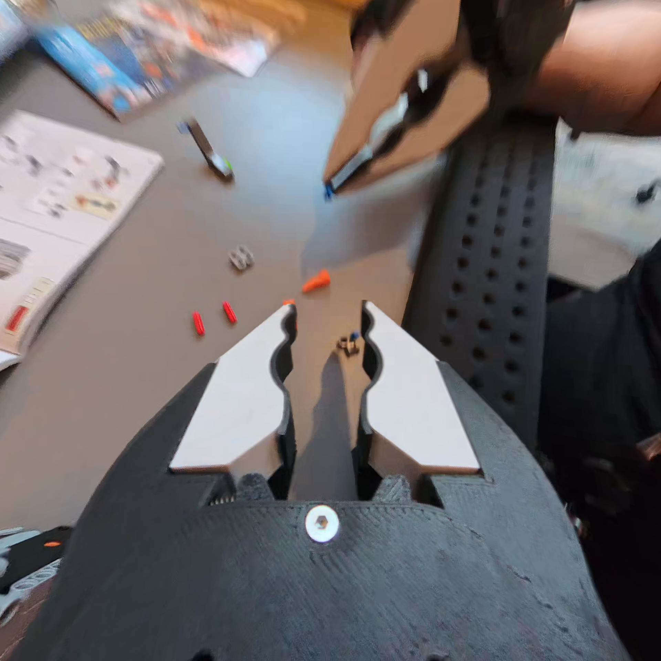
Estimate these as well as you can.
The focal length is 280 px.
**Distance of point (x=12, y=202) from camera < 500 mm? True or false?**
True.

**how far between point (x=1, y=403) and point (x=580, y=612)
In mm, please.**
267 mm.

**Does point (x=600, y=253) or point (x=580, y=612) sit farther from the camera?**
Point (x=600, y=253).

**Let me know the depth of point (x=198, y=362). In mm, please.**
187 mm.

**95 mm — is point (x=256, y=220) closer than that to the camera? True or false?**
False.

